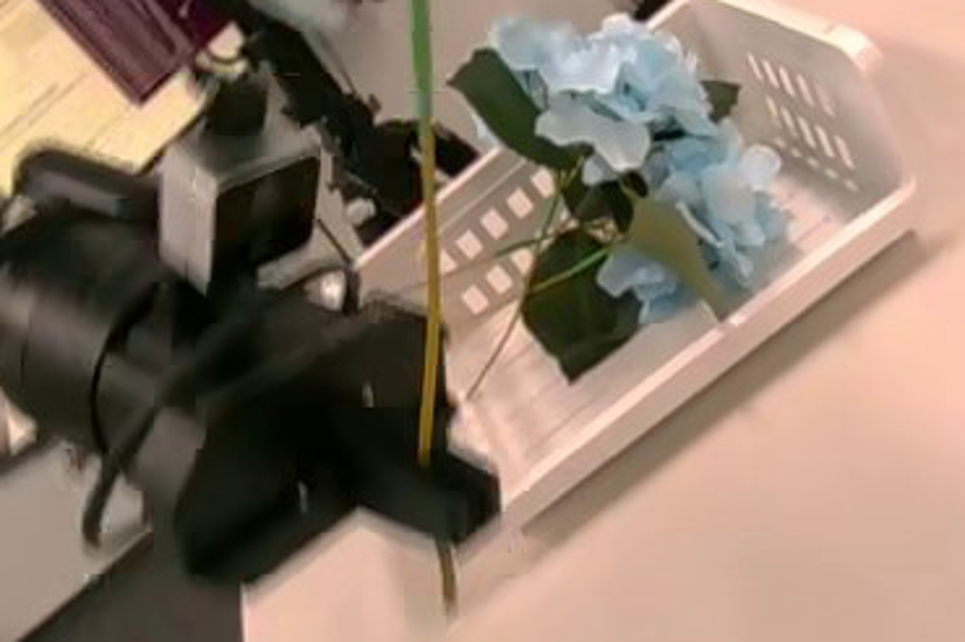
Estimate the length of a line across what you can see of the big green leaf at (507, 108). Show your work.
Actual span ≈ 7.9 cm
Opposite edges: (469, 61), (556, 169)
Span in the image = sqrt((556 - 469)^2 + (169 - 61)^2) = 139 px
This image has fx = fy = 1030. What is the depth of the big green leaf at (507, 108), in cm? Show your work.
Depth = focal length * actual span / span in the image = 1030 * 7.9 / 139 = 58.5 cm
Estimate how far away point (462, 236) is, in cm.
79.7
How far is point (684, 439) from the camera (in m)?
0.621
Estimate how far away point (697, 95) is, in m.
0.621
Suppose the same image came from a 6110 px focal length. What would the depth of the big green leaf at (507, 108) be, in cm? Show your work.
Depth = focal length * actual span / span in the image = 6110 * 7.9 / 139 = 347.3 cm
